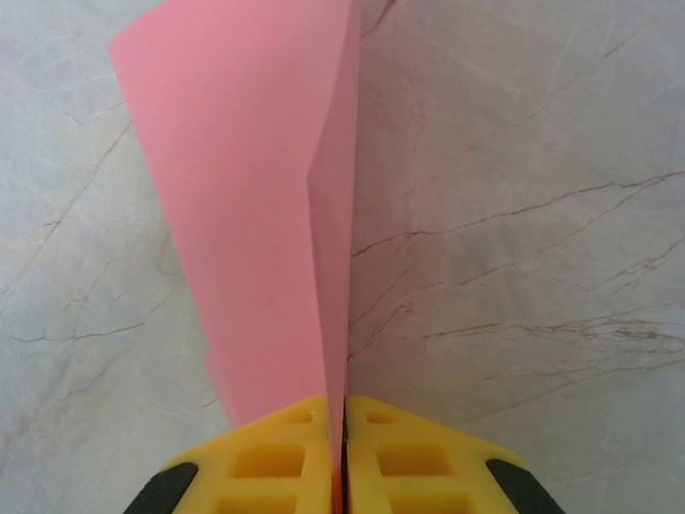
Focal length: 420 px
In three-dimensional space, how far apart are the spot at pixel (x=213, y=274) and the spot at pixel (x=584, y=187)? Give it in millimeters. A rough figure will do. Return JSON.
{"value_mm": 92}

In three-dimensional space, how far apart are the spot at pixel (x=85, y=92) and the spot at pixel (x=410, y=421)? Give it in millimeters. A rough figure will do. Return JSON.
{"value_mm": 145}

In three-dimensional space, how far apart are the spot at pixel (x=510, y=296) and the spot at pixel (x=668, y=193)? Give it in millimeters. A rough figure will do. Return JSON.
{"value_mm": 35}

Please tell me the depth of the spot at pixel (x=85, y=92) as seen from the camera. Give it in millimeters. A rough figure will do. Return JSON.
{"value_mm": 140}

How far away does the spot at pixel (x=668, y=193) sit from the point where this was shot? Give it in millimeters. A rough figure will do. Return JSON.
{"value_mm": 80}

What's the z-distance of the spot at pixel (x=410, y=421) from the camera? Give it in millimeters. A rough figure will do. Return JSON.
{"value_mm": 76}

